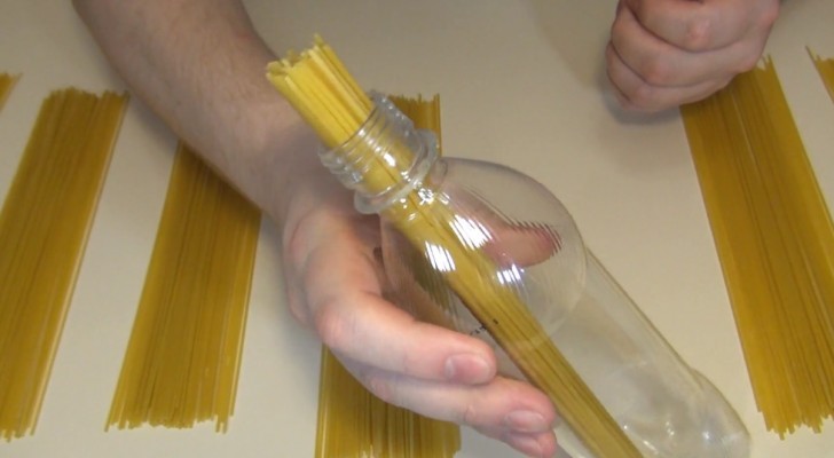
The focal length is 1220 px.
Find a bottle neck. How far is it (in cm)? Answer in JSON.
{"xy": [383, 158], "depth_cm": 38.7}
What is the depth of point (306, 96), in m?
0.370
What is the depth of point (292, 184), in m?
0.514
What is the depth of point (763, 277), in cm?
54.1
